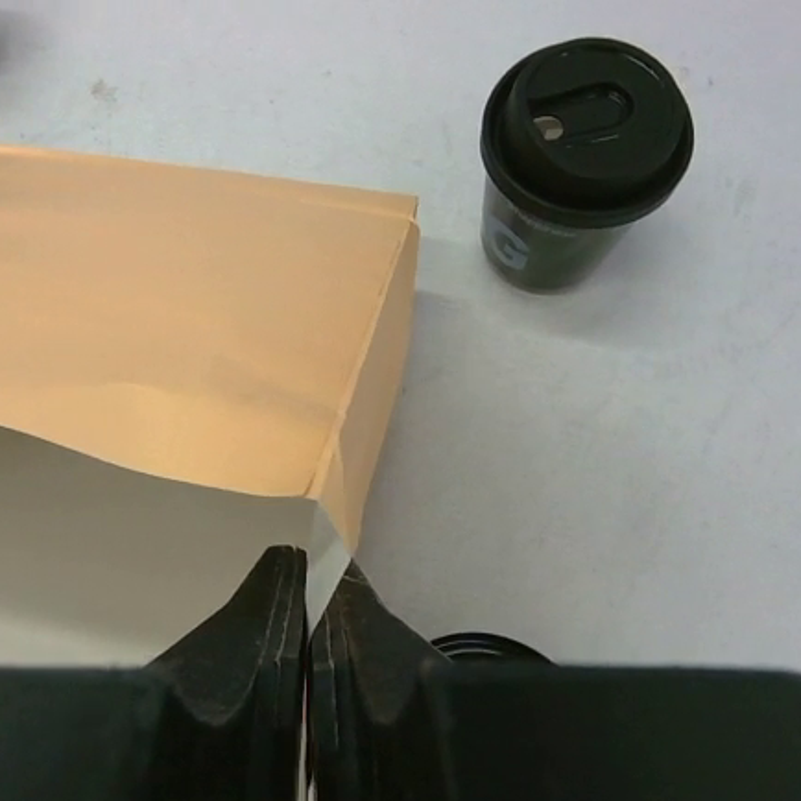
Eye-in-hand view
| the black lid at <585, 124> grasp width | 8.7 cm |
